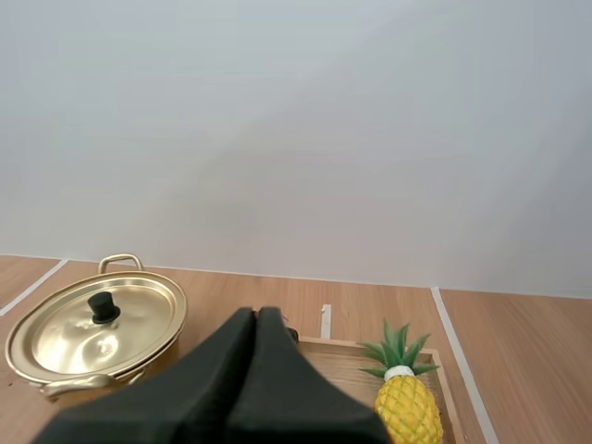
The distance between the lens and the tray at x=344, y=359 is 41.7 cm.
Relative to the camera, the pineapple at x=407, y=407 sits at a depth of 30.0 cm.
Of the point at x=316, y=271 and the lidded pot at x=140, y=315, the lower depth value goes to the lidded pot at x=140, y=315.
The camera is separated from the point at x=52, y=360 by 33.1 cm.
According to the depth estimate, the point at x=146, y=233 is 56.5 cm from the camera.
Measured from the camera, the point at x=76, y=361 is 33.0 cm away.
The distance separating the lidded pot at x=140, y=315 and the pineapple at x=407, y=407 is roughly 28.1 cm.
